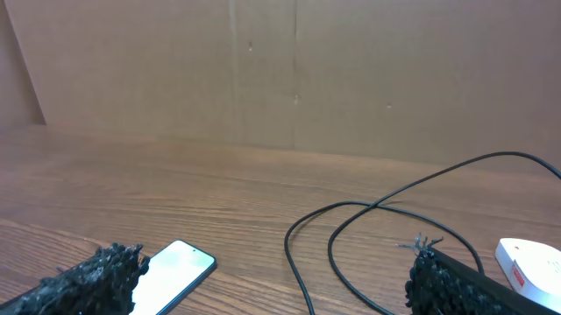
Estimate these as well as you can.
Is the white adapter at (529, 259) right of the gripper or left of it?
Right for the white adapter at (529, 259).
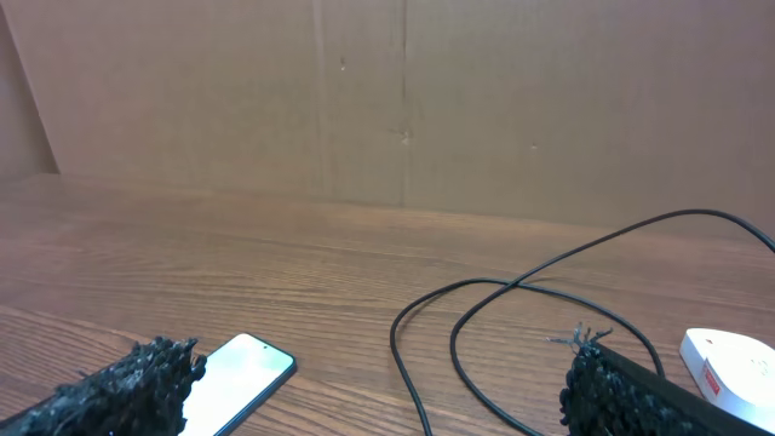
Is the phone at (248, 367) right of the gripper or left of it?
Left for the phone at (248, 367).
